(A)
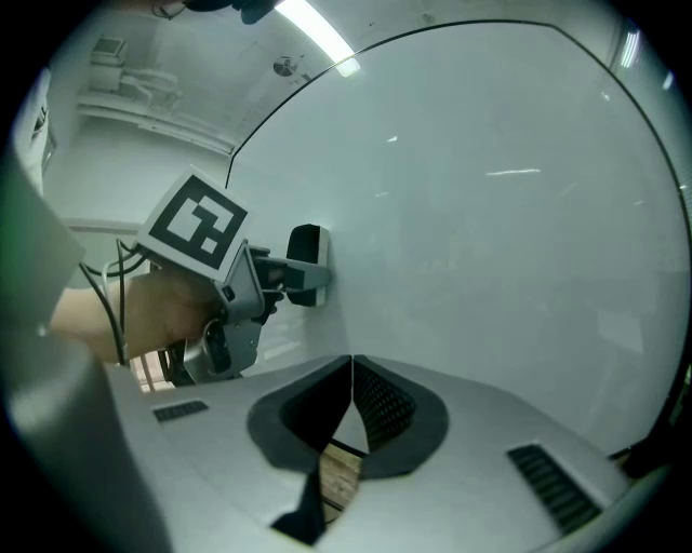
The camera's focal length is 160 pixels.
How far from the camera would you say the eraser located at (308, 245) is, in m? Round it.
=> 0.21m
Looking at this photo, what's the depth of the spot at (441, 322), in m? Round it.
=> 0.15m
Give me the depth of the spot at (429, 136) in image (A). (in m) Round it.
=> 0.15m
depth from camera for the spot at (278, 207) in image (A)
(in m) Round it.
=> 0.30m
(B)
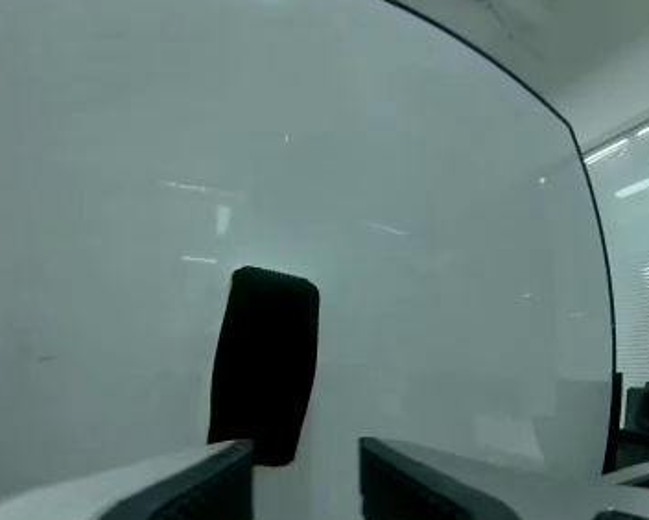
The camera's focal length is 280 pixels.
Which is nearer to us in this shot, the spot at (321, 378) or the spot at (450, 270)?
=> The spot at (321, 378)
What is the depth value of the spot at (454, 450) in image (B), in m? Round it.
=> 0.19m
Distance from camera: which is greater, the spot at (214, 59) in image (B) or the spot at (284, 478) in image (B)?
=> The spot at (214, 59) in image (B)
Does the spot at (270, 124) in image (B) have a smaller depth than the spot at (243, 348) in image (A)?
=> Nope
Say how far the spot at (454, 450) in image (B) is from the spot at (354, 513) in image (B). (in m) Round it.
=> 0.10m
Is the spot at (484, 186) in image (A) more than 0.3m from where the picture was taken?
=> Nope
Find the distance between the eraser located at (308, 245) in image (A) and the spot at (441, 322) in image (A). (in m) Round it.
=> 0.18m
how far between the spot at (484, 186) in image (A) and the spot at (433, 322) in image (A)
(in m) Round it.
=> 0.15m
